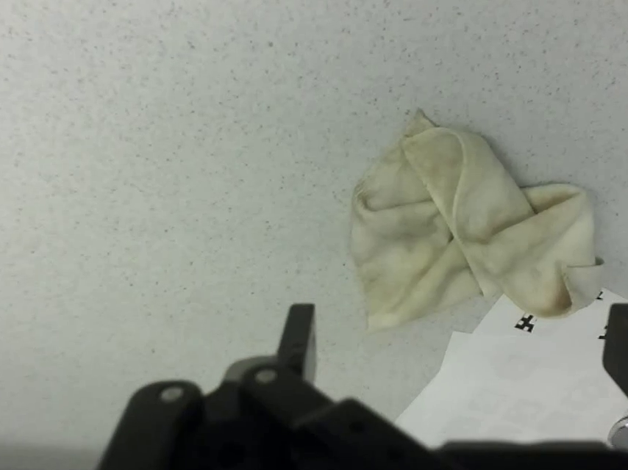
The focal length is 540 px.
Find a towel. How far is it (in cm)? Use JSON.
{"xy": [472, 225], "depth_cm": 40.6}
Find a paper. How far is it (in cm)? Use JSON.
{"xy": [528, 387], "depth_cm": 54.9}
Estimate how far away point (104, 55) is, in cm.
34.0
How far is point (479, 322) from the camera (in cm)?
49.2
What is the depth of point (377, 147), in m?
0.385
